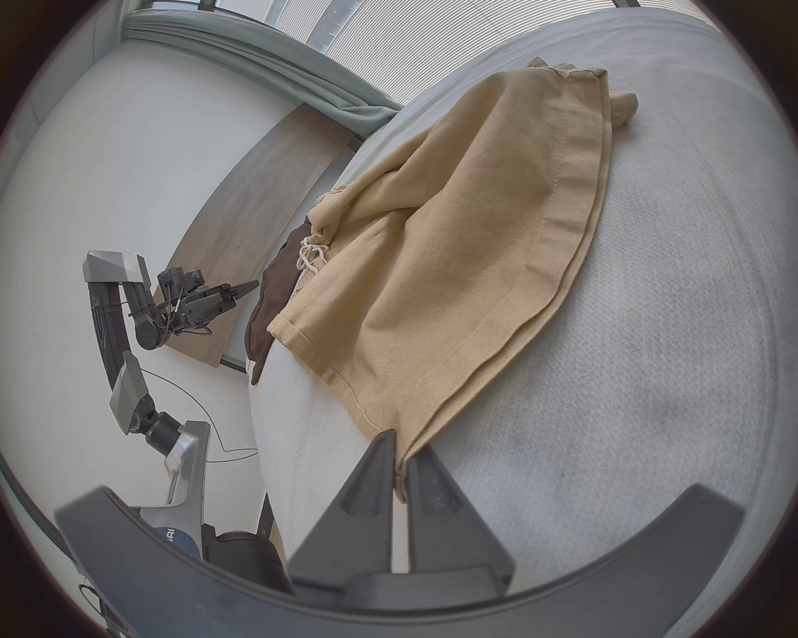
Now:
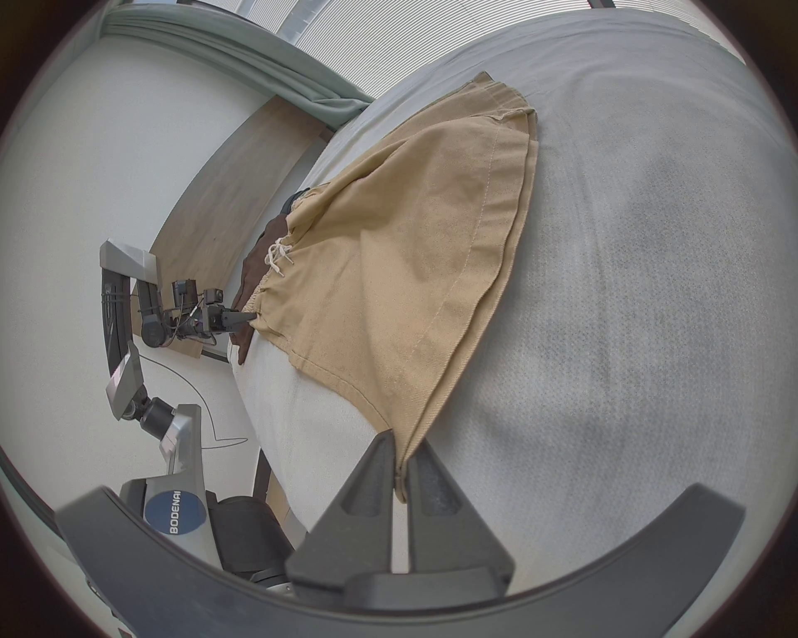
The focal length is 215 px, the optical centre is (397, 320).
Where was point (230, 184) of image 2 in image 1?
[255, 191]
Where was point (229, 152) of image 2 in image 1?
[255, 159]
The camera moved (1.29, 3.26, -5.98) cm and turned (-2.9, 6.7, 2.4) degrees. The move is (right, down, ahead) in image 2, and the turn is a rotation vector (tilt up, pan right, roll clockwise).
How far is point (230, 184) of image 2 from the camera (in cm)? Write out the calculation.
Same point in image 1: (255, 191)
Lens distortion: too large to triangulate
Estimated depth ≈ 75.1 cm
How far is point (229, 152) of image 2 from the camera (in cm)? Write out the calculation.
Same point in image 1: (255, 159)
Lens distortion: too large to triangulate
Estimated depth ≈ 71.8 cm
